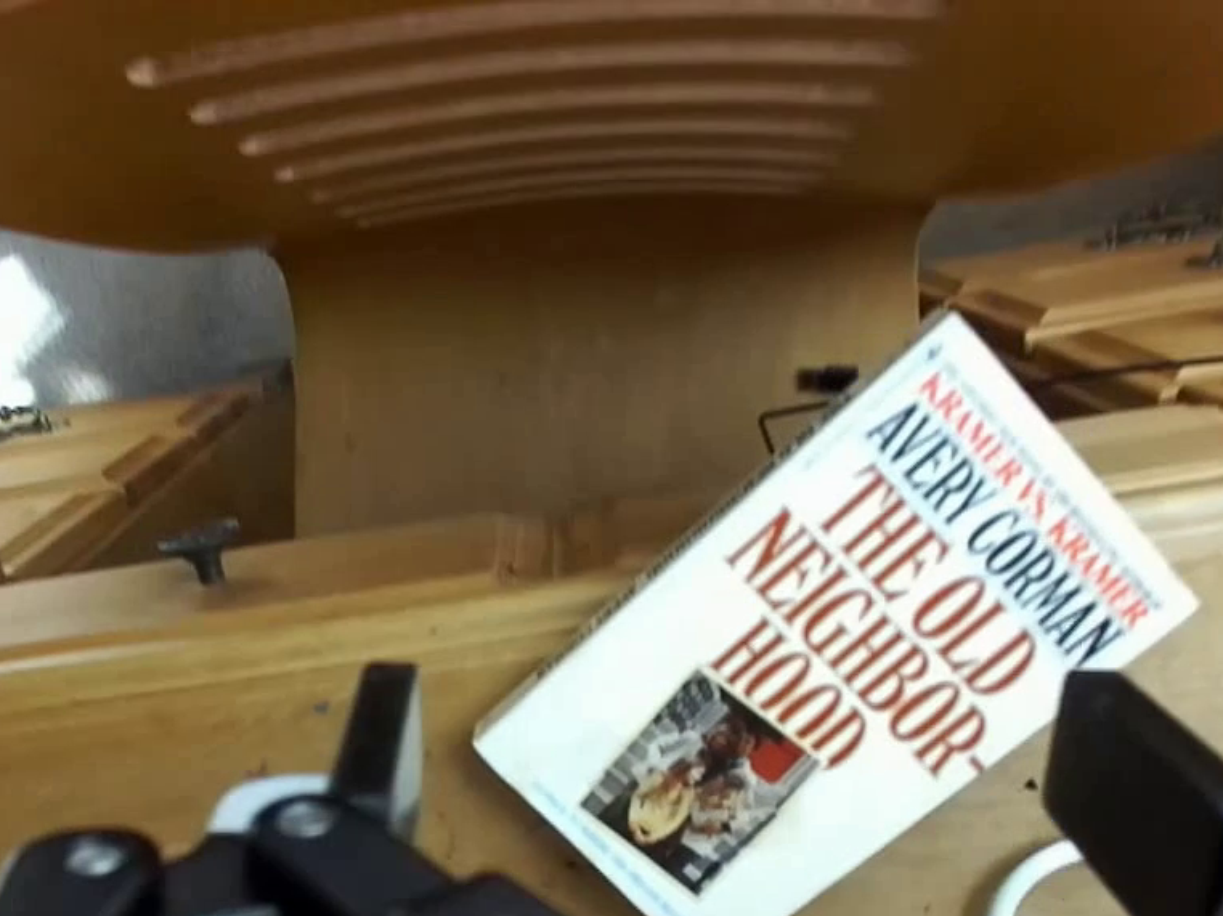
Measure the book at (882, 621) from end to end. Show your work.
True size ≈ 17.9 cm
Endpoints: (598, 869), (1075, 455)
Size in pixels = √((1075 − 598)² + (869 − 455)²) = 632 px
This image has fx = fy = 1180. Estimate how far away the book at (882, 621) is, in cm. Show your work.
Distance from the camera = focal length × true size / size in pixels = 1180 × 17.9 / 632 = 33.4 cm
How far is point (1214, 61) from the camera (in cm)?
31.1
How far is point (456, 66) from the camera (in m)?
0.33
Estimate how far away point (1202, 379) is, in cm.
50.1
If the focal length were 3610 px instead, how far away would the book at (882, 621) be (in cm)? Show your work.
Distance from the camera = focal length × true size / size in pixels = 3610 × 17.9 / 632 = 102.2 cm
